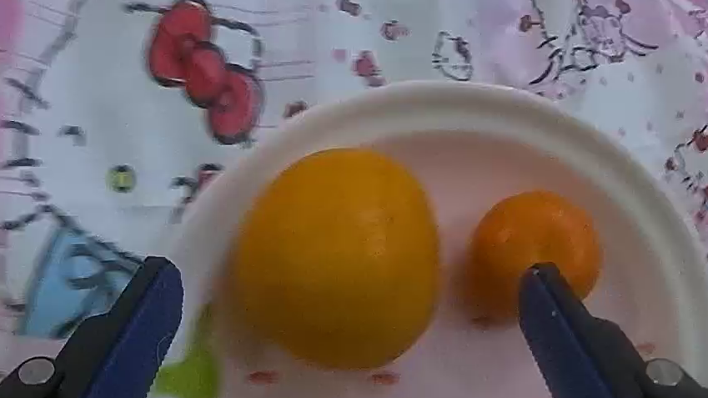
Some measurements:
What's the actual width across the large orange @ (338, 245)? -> 5.5 centimetres
